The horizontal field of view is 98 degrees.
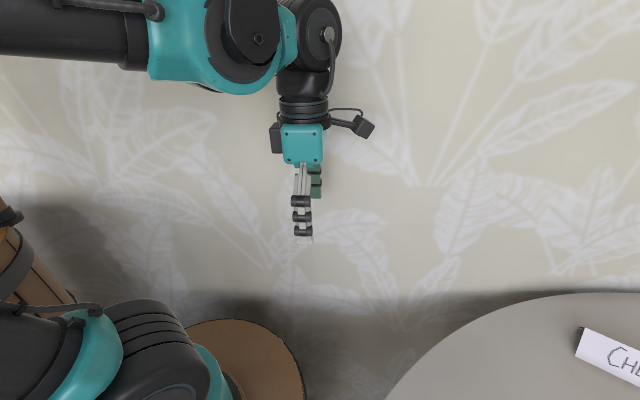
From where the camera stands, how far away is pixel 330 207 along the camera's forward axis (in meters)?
0.576

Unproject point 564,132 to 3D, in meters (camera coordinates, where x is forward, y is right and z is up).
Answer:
(0.467, 0.411, 0.114)

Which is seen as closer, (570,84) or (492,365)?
(570,84)

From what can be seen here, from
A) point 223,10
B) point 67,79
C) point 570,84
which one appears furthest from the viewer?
point 67,79

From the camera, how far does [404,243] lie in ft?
2.009

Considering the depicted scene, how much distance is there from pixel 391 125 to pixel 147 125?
44.1 centimetres

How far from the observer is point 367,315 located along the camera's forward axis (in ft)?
2.453

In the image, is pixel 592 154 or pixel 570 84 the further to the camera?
pixel 592 154

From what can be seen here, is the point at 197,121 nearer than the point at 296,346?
Yes

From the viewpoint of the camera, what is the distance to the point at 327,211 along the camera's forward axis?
58.2 centimetres

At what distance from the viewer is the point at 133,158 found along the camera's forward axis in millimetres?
547

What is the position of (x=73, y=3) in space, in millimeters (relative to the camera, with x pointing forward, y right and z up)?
(165, -147, 117)

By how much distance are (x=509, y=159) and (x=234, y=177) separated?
514 mm

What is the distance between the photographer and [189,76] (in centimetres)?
23.4

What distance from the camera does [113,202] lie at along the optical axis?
60.7cm

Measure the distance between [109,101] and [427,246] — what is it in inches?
26.77

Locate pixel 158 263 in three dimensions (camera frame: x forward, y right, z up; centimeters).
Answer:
(69.7, -40.5, -15.9)

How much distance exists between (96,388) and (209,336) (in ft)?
1.166

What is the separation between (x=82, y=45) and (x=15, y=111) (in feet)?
1.725

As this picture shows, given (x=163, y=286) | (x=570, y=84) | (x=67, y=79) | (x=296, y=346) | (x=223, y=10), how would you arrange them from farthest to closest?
(x=296, y=346)
(x=163, y=286)
(x=67, y=79)
(x=570, y=84)
(x=223, y=10)

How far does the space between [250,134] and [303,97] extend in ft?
0.696

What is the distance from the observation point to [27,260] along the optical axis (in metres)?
0.451

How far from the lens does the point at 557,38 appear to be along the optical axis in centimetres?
40.0
